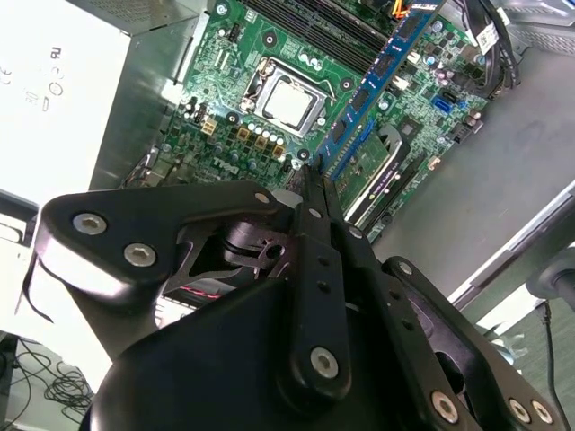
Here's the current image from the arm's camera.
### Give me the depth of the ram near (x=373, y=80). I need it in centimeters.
16.5 cm

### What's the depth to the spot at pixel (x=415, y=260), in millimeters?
322 mm

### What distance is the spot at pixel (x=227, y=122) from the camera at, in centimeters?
32.8 cm

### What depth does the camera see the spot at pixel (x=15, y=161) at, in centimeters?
19.4 cm

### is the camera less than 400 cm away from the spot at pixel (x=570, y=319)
Yep

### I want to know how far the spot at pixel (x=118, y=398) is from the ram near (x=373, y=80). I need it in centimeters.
15.9 cm

